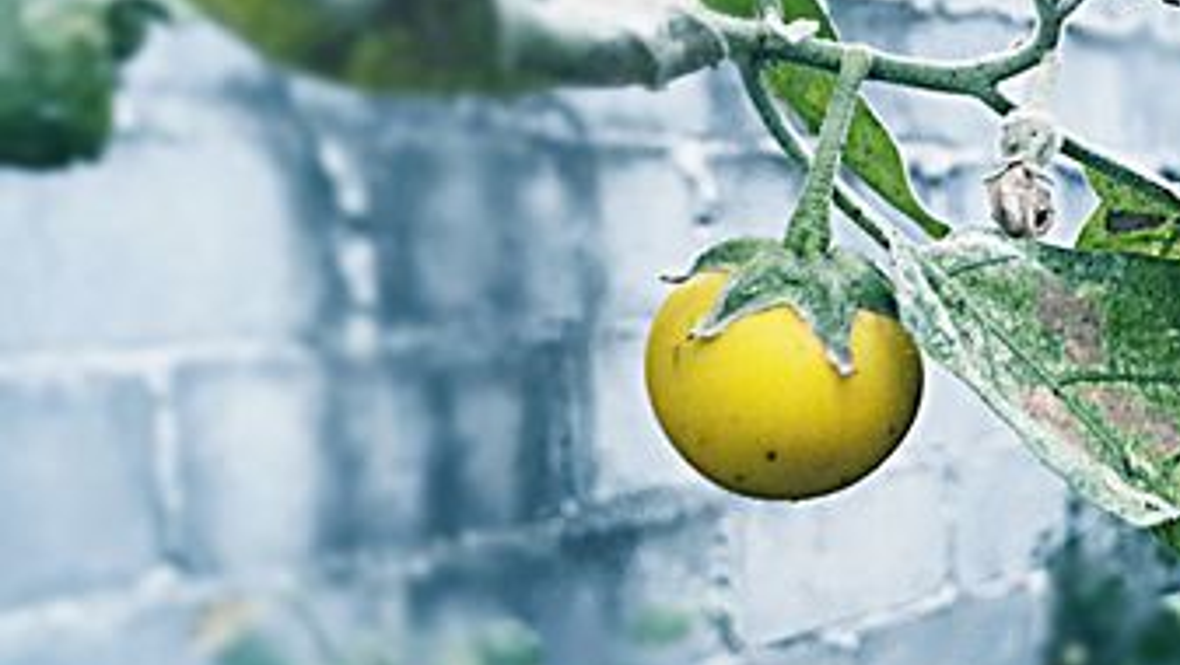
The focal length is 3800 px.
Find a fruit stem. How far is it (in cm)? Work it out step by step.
Location: (828, 159)
Endpoints: (803, 253), (859, 47)
Size in the image = √((859 - 803)² + (253 - 47)²) = 213 px
Physical size ≈ 2.3 cm
Distance = focal length · physical size / size in the image = 3800 · 2.3 / 213 = 41.0 cm
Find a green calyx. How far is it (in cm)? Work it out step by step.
Location: (796, 292)
Endpoints: (691, 271), (898, 309)
Size in the image = √((898 - 691)² + (309 - 271)²) = 210 px
Physical size ≈ 2.3 cm
Distance = focal length · physical size / size in the image = 3800 · 2.3 / 210 = 41.6 cm
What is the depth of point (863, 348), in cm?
41.2
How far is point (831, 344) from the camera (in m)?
0.409
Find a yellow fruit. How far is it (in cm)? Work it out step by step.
Location: (779, 397)
Endpoints: (646, 369), (908, 421)
Size in the image = √((908 - 646)² + (421 - 369)²) = 267 px
Physical size ≈ 2.9 cm
Distance = focal length · physical size / size in the image = 3800 · 2.9 / 267 = 41.3 cm
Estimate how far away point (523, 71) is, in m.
0.340
